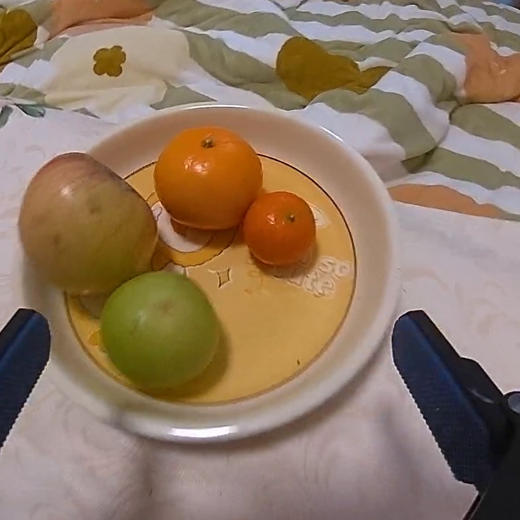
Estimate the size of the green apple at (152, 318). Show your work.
Actual size ≈ 4.9 cm
Edges: (131, 279), (188, 381)
Size in the image = √((188 − 131)² + (381 − 279)²) = 117 px
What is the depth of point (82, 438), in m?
0.169
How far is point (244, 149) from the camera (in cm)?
21.6
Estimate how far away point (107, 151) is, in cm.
25.6
